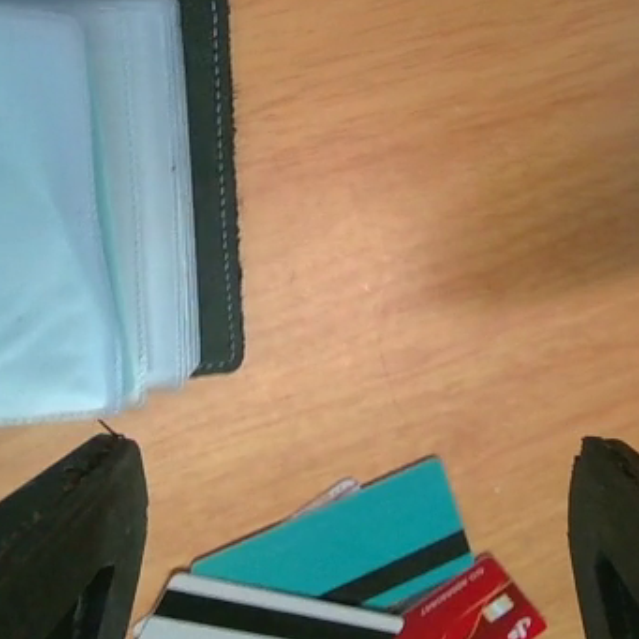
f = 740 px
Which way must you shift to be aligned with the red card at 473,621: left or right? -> right
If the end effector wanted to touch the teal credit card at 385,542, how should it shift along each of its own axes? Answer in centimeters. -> right 0.9 centimeters, down 13.1 centimeters and forward 10.1 centimeters
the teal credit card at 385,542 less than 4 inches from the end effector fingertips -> nope
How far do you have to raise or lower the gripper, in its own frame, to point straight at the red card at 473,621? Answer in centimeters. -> down 17.9 centimeters
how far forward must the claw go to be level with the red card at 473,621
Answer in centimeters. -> 10.7 centimeters
